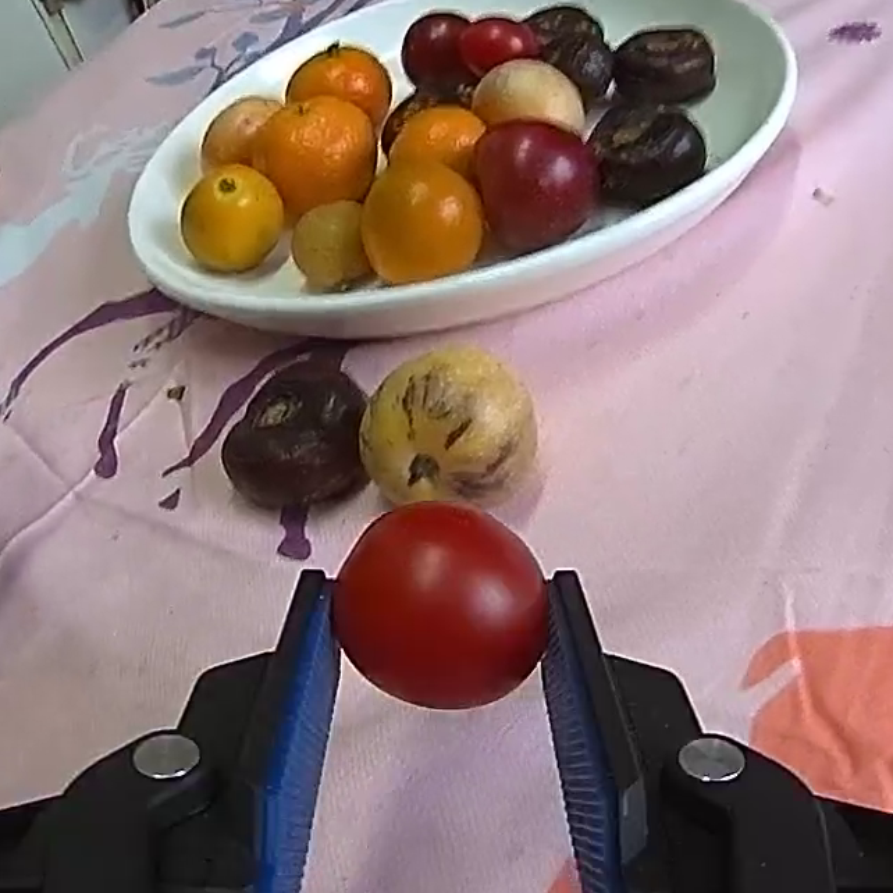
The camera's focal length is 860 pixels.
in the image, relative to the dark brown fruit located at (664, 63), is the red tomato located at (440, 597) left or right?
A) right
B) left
B

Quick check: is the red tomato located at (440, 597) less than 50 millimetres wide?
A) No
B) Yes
B

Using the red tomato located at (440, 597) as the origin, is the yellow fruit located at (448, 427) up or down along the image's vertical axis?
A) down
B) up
B

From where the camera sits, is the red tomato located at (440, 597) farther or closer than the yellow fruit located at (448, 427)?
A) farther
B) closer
B

